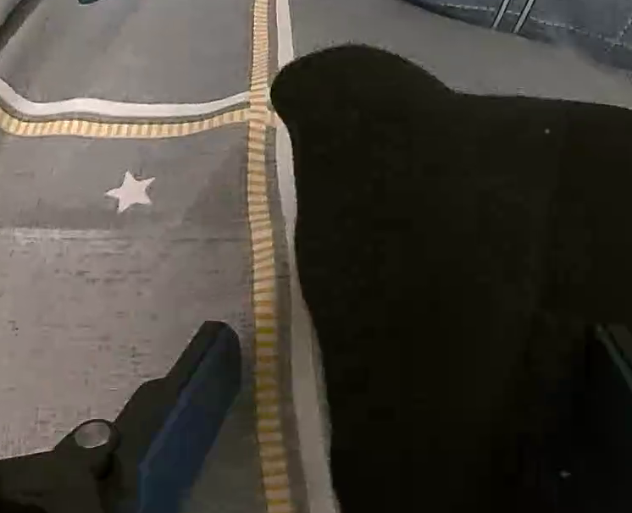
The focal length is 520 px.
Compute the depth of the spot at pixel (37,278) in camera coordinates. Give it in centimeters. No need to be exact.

13 centimetres.

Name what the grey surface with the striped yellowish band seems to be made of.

Fabric

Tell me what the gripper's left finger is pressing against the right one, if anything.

Nothing, the fingers are apart

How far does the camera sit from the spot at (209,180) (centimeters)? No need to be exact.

16 centimetres.

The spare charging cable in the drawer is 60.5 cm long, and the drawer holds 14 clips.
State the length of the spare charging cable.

The spare charging cable is 60.5 cm long.

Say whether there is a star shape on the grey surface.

Yes, there is a star on the grey surface.

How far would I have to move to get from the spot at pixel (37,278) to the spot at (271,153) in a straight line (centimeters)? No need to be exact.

8 centimetres.

